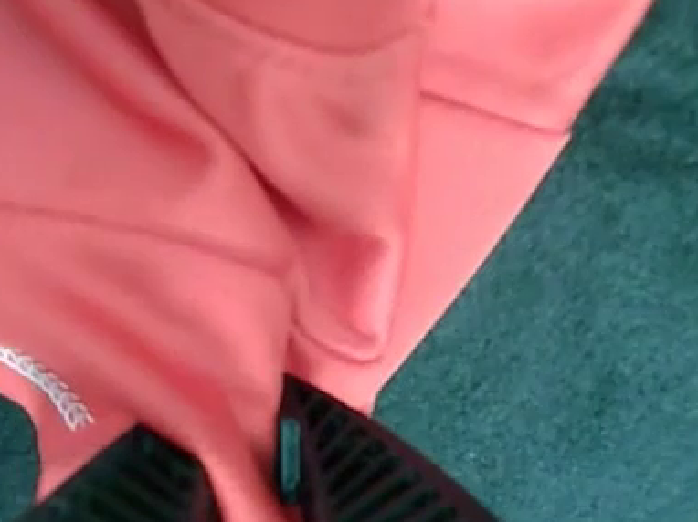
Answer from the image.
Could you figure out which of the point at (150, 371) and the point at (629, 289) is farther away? That would be the point at (629, 289).
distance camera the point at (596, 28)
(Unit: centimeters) 12.9 centimeters or so.
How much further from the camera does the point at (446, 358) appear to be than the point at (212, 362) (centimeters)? 4.3 centimeters more distance.
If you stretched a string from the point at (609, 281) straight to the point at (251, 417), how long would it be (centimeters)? Close to 7.4 centimeters.
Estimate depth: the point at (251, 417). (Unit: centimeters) Close to 12.1 centimeters.
